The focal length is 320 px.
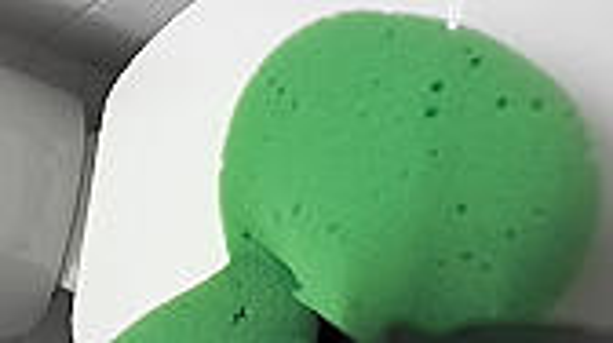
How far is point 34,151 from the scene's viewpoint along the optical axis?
1.048 feet

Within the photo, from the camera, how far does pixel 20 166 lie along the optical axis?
310mm

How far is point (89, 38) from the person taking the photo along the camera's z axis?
19.93 inches

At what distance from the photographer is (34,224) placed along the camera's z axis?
31.2 cm

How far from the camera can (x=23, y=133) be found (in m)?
0.316

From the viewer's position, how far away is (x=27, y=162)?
314mm

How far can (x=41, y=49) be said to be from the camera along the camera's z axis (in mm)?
569

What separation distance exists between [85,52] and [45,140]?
0.315m

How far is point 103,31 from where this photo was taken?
47.7cm

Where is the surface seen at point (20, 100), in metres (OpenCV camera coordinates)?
(-0.283, -0.076, 0.322)

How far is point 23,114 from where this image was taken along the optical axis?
12.62 inches

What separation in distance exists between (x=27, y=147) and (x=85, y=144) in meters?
0.051

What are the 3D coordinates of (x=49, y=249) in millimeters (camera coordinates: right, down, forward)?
(-251, 76, 320)

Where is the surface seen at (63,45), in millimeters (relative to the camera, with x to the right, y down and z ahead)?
(-406, -224, 549)
